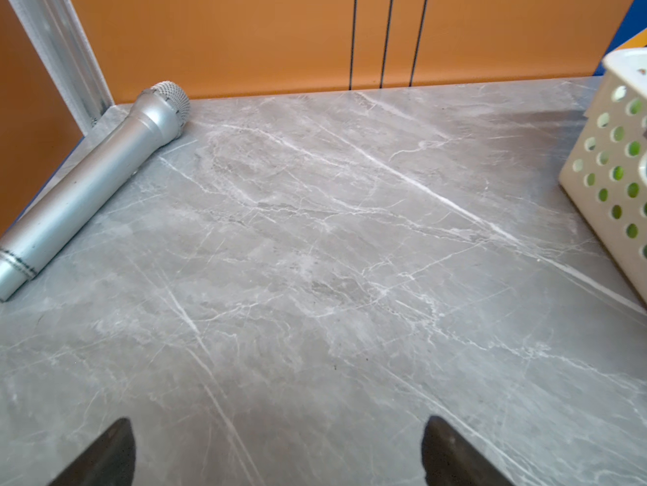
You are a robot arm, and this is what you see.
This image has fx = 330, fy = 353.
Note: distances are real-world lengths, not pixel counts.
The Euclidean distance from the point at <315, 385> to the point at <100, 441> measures 4 inches.
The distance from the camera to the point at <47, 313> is 8 inches.
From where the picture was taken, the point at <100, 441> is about 3 inches away.
